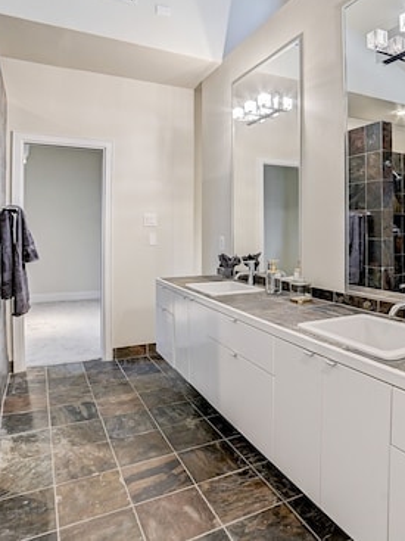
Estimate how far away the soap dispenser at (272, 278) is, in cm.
268.8
